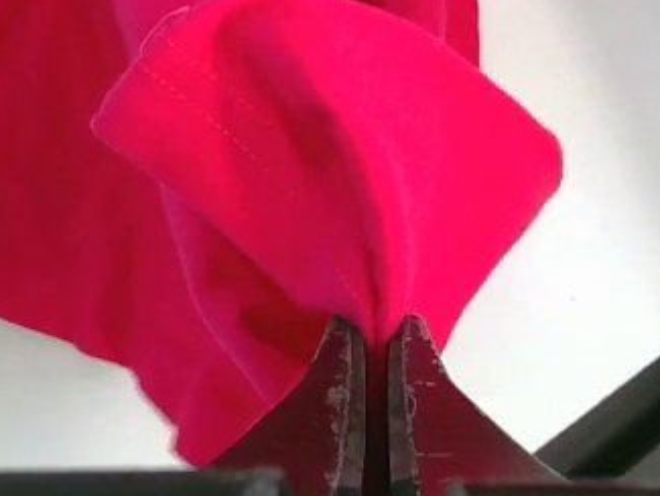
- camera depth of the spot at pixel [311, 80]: 13.9 centimetres
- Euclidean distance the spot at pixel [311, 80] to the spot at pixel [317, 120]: 0.7 centimetres
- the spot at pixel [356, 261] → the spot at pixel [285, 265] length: 1.4 centimetres
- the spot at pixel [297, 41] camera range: 13.9 centimetres
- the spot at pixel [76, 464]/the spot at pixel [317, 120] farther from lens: The spot at pixel [76, 464]
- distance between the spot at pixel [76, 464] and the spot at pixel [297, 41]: 20.9 centimetres
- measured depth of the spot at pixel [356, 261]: 13.8 centimetres
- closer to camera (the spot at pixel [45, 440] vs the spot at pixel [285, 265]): The spot at pixel [285, 265]
